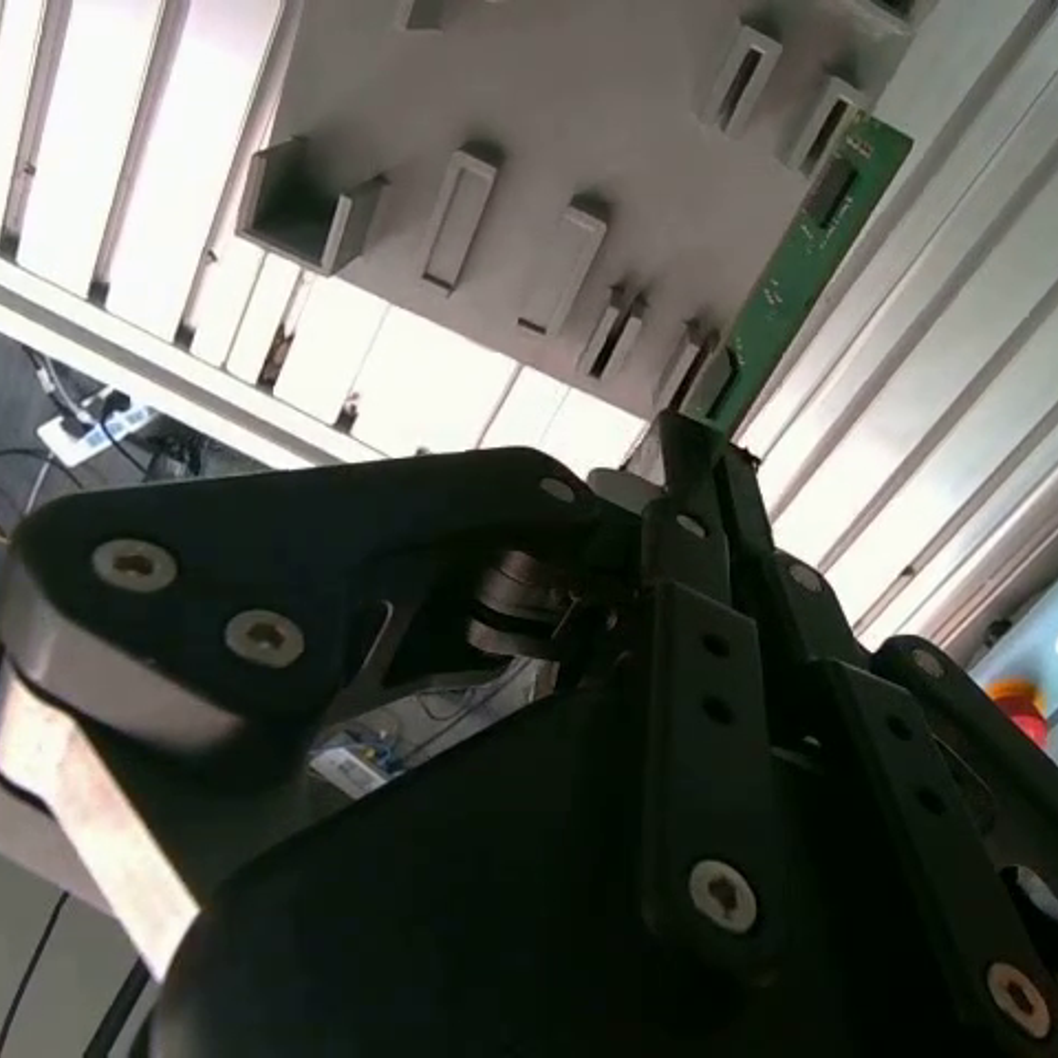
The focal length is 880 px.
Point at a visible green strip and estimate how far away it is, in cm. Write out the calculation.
Location: (869, 155)
Edges: (711, 421), (886, 125)
Size in the image = sqrt((886 - 711)**2 + (421 - 125)**2) = 344 px
True size ~ 6.3 cm
Distance from the camera = focal length * true size / size in the image = 880 * 6.3 / 344 = 16.1 cm
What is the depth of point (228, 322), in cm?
39.2
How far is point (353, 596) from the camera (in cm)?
8.5
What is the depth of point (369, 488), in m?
0.098
